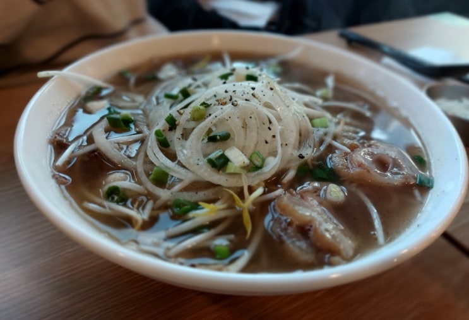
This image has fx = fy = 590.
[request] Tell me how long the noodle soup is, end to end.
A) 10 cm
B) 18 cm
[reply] B
